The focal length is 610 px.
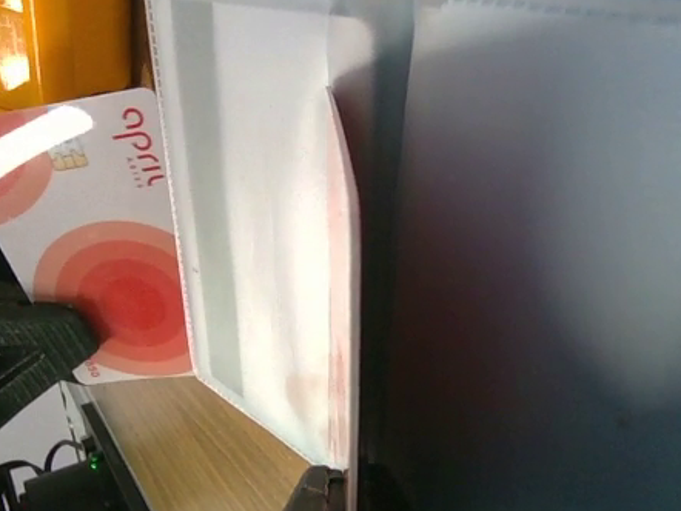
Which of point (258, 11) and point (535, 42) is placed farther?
point (258, 11)

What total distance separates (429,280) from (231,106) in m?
0.050

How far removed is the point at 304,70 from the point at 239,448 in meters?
0.142

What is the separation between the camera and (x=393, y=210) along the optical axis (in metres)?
0.094

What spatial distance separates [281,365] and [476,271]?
0.187ft

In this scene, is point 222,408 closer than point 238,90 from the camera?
No

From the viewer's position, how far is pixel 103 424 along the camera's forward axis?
49.4 centimetres

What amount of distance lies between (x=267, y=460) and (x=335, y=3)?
135 millimetres

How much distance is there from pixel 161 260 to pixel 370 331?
80 millimetres

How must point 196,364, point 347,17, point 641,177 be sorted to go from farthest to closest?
1. point 196,364
2. point 347,17
3. point 641,177

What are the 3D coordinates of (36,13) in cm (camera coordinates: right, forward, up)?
(-7.7, 15.6, 6.1)

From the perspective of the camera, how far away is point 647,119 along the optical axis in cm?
6.1

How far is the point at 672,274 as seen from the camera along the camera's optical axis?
62mm

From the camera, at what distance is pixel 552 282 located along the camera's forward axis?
73 millimetres

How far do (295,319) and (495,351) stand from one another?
4.5cm

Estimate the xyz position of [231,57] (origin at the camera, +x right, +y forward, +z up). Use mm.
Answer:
(-19, 107, 34)

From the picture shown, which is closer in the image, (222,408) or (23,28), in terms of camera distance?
(23,28)

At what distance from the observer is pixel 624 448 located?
7.0 cm

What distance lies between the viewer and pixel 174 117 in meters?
0.124

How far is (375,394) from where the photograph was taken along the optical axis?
0.109 m

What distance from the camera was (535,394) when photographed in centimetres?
7.9

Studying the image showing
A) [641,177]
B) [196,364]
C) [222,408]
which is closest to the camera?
[641,177]

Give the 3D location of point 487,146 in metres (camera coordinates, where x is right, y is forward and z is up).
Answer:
(0.018, 0.076, 0.013)
